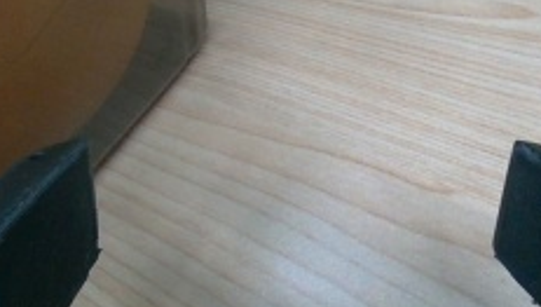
Question: In the actual world, the spot at pixel x=504, y=26 is how far from the spot at pixel x=247, y=151?
Answer: Around 11.1 centimeters

Question: In the actual world, the spot at pixel x=71, y=19 is how far from the spot at pixel x=537, y=99?
Answer: Around 14.7 centimeters

Question: In the actual world, the spot at pixel x=179, y=146 is how far from the spot at pixel x=244, y=216?
Answer: Around 3.6 centimeters

Question: i need the depth for the spot at pixel x=504, y=26
Answer: Around 19.6 centimeters

Question: How far is the spot at pixel x=71, y=19 from me, looking through this camera?
Answer: Around 12.9 centimeters

Question: How far away does the spot at pixel x=179, y=146 sit from the point where this was shot?
Answer: Around 17.0 centimeters

Question: Is the spot at pixel x=247, y=151 less than 30 centimeters away from where the picture was taken?
Answer: Yep

